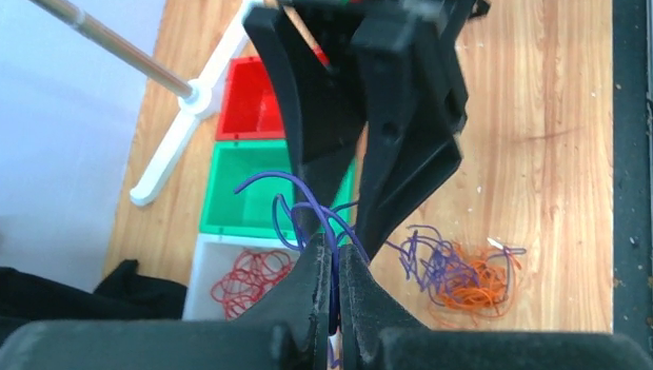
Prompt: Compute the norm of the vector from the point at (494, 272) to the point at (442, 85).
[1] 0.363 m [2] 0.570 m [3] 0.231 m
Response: 1

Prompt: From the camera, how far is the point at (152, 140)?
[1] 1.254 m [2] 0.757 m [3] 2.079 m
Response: 2

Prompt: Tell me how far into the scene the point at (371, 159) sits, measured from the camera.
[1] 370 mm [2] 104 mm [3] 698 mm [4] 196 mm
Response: 4

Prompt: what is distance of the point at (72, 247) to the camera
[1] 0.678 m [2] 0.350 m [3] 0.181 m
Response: 1

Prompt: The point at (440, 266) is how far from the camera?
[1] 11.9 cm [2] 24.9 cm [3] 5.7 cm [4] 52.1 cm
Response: 4

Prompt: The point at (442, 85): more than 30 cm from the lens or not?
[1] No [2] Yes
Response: 1

